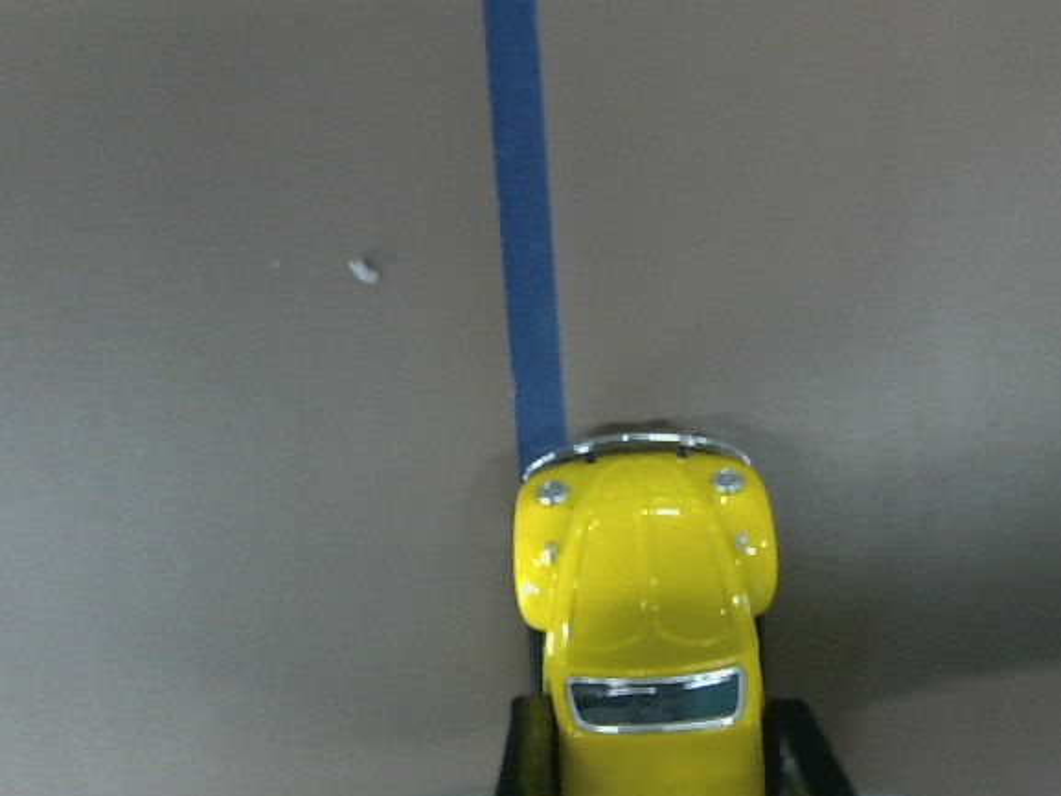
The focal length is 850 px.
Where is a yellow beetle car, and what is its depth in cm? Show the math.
Location: (644, 528)
Edge pixels: (542, 659), (757, 657)
Size in the image = √((757 − 542)² + (659 − 657)²) = 215 px
Real size ≈ 3.6 cm
Distance = focal length × real size / size in the image = 850 × 3.6 / 215 = 14.2 cm
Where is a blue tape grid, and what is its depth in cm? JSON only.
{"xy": [521, 114], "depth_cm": 16.0}
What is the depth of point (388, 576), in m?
0.173
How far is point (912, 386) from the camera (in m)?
0.169
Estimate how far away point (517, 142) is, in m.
0.160
